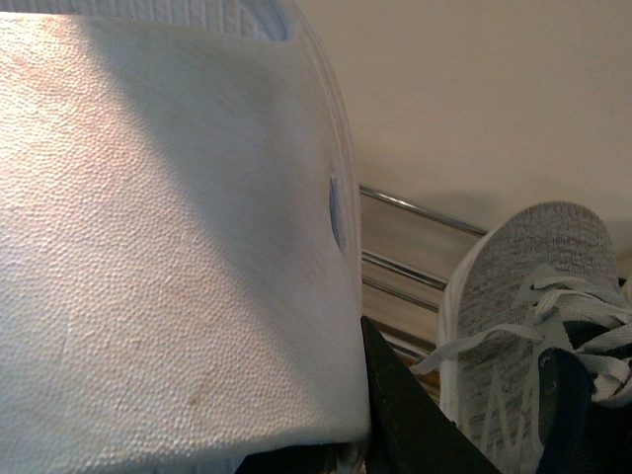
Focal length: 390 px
What's the depth to the surface at <192, 57>? Round it. Tell me briefly.
Looks like 7cm.
What's the depth to the surface at <297, 327>? Round it. Tell me briefly.
Looks like 6cm.
What's the depth to the surface at <39, 121>? Round it. Tell me briefly.
Looks like 6cm.
What's the depth to the surface at <264, 53>? Round it. Tell me briefly.
Looks like 8cm.
What's the depth to the surface at <364, 416>? Round it. Tell me briefly.
Looks like 7cm.
What's the depth to the surface at <54, 38>? Round it. Tell me briefly.
Looks like 6cm.
